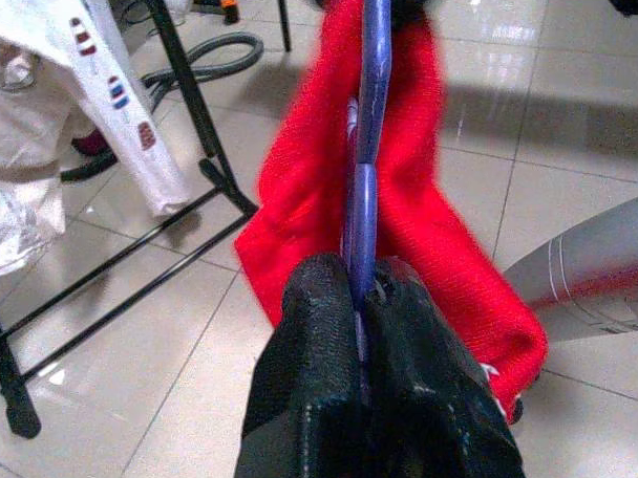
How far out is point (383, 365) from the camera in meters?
0.06

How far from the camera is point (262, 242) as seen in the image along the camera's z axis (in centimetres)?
13.9

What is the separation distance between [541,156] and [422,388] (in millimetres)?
1196

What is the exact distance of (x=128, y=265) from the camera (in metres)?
1.06

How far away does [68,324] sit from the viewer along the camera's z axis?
3.233 ft

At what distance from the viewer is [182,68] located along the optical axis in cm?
85.3

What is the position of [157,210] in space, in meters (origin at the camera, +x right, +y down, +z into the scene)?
(-0.320, -0.057, 0.846)

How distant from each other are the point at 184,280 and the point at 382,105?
1004 millimetres

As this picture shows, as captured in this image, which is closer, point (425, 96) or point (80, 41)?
point (425, 96)

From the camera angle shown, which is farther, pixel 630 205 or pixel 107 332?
pixel 107 332

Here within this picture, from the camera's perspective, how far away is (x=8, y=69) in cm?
56.8

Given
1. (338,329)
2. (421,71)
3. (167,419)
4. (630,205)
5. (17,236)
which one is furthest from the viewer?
(167,419)

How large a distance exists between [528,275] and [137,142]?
659 mm

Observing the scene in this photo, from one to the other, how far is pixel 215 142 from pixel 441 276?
951 millimetres

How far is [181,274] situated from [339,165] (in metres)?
0.97

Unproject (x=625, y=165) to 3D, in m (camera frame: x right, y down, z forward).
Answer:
(0.751, -0.181, 1.047)

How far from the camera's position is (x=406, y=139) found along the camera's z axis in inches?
4.28

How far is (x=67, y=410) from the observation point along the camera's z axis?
2.885 feet

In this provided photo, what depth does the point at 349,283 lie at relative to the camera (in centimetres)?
8.1

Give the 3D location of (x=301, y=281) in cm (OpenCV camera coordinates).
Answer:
(-0.3, 0.8, 7.8)

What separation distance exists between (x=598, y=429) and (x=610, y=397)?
0.06 metres

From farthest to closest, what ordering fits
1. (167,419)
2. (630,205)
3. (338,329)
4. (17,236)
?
(167,419), (17,236), (630,205), (338,329)

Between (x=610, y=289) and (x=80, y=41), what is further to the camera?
(x=80, y=41)
